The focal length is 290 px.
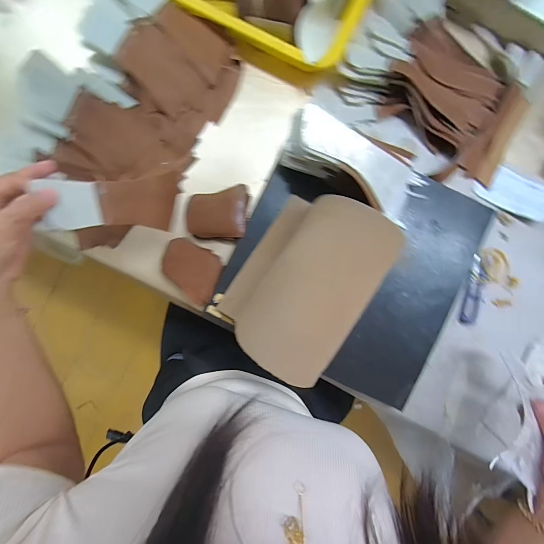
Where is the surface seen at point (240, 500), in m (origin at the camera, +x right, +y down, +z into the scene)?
(-0.021, 0.151, 0.190)

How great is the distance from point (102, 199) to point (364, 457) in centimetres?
36.2

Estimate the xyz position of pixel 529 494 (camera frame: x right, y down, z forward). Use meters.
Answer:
(0.274, 0.238, 0.315)

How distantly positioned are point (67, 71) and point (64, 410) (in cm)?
41.0

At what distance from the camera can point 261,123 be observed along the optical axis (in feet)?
1.43

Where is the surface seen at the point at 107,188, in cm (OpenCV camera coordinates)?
(-17.7, -8.9, 31.4)

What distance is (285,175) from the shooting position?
0.40m

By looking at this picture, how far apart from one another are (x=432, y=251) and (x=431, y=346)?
131 millimetres

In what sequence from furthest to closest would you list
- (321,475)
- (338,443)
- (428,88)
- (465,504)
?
(465,504) → (428,88) → (338,443) → (321,475)

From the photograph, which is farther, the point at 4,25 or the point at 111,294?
the point at 111,294

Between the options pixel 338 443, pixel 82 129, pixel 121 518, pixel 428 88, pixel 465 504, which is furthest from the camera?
pixel 465 504

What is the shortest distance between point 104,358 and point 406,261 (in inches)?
49.55

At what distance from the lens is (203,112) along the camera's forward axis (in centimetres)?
42.9

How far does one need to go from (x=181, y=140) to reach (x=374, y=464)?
0.45 meters

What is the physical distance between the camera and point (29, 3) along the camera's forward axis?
0.42 m

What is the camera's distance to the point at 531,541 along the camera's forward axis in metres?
0.31

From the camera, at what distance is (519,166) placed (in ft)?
1.42

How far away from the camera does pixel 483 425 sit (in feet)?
1.39

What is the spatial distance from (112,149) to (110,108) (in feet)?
0.17

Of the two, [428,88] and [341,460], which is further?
[428,88]

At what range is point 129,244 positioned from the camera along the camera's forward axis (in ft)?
1.40

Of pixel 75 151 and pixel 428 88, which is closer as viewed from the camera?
pixel 75 151

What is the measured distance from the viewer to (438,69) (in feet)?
1.38
